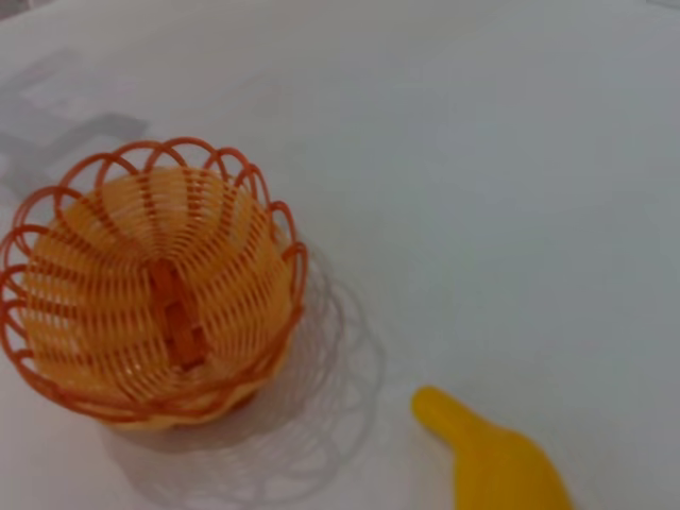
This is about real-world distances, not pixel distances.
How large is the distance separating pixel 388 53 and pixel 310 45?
7.1cm

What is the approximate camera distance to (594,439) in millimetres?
222

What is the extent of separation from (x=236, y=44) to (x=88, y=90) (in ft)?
0.406

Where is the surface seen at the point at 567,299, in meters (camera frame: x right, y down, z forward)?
(0.093, 0.018, 0.271)

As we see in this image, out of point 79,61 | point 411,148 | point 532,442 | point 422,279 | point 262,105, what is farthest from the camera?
point 79,61

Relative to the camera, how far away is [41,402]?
0.911ft

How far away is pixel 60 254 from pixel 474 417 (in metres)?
0.212

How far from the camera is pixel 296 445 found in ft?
0.786

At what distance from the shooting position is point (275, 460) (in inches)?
9.31

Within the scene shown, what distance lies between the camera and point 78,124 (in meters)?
0.474

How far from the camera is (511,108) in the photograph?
0.390 meters

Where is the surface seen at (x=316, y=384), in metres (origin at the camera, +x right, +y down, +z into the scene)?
(-0.012, 0.051, 0.259)

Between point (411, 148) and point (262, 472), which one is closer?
point (262, 472)

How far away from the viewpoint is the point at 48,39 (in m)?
0.623

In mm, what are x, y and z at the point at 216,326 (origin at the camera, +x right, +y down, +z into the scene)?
(-57, 31, 282)

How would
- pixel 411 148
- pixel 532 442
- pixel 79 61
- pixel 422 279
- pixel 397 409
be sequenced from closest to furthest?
pixel 532 442 → pixel 397 409 → pixel 422 279 → pixel 411 148 → pixel 79 61

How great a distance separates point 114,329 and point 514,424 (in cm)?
17.5

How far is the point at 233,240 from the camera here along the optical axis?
31.8 cm

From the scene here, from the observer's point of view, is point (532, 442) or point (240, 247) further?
point (240, 247)

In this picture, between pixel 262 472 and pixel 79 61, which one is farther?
pixel 79 61

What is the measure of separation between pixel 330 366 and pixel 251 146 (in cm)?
19.4

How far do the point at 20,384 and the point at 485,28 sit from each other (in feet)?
1.265

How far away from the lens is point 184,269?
0.321 metres
